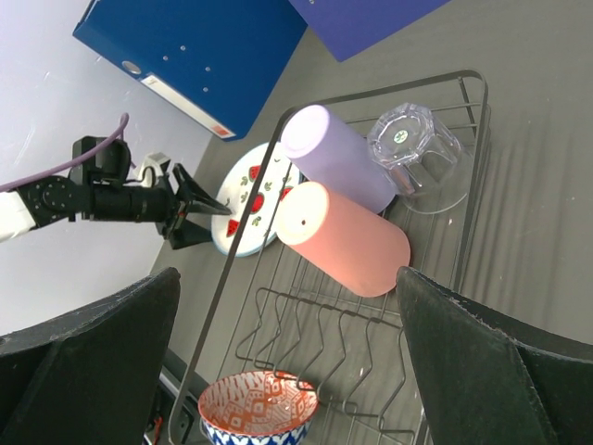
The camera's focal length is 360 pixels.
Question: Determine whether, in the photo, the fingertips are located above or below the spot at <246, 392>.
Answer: above

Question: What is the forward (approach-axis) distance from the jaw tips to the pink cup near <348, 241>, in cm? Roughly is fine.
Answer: 11 centimeters

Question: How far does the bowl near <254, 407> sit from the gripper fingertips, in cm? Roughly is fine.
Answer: 31 centimeters

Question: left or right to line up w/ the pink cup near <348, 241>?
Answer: right

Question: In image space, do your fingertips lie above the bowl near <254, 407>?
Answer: yes

